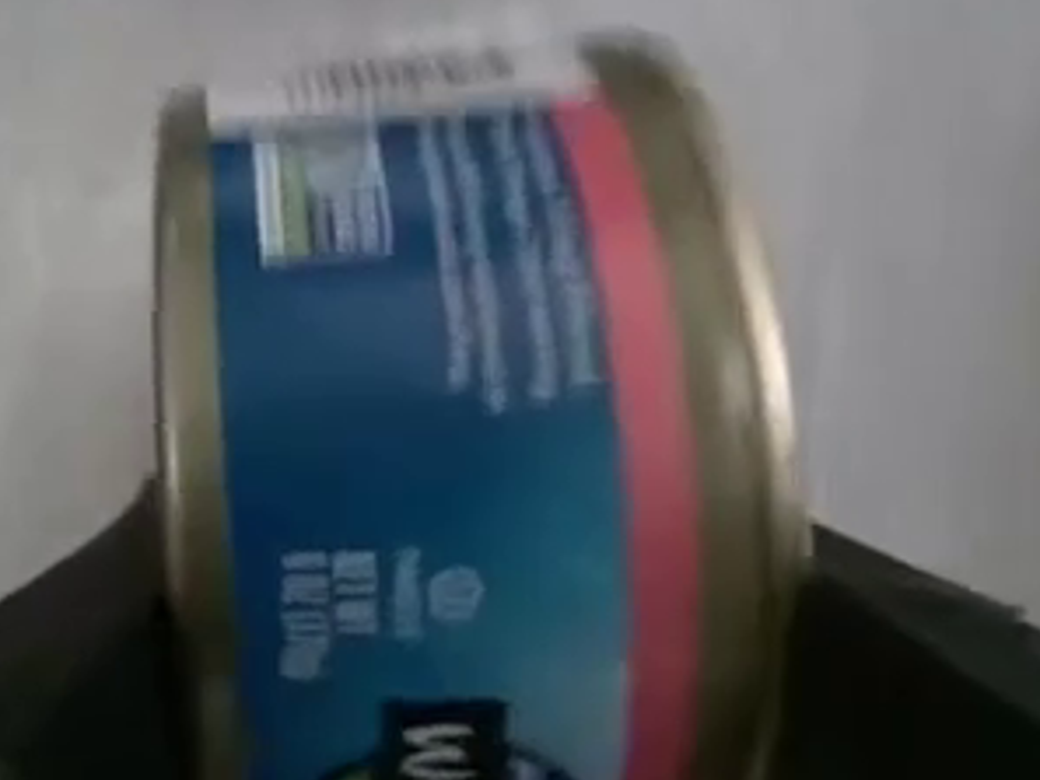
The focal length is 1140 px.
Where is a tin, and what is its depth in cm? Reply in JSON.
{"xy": [460, 452], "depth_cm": 7.8}
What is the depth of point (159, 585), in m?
0.082
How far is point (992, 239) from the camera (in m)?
0.198
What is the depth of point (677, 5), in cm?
20.5
